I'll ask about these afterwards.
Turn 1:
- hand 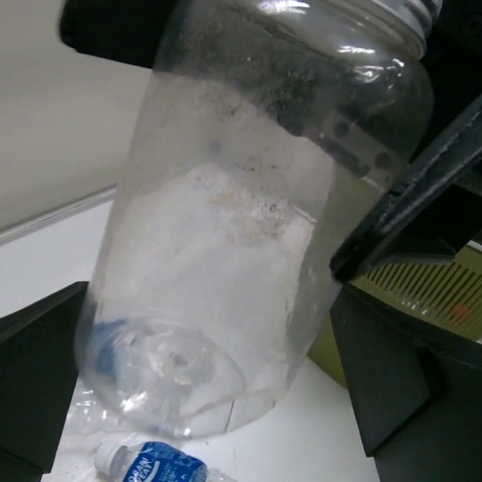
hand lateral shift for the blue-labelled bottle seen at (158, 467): 0.06m left
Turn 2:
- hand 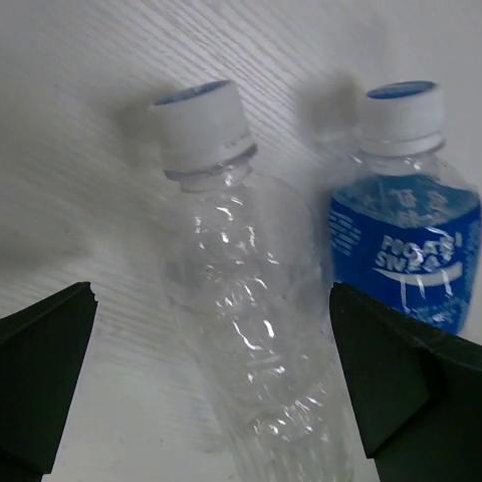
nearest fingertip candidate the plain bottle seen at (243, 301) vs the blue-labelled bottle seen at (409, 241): The plain bottle
